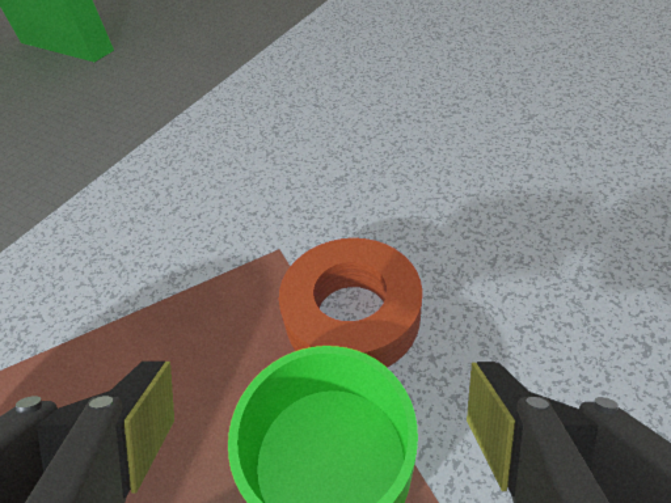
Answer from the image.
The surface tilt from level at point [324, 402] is 0°.
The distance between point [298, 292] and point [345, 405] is 0.051 meters.
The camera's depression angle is 48°.
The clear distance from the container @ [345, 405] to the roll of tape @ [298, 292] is 0.004 meters.
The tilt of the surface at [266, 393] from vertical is 1°.
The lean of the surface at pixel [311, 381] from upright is 2°.
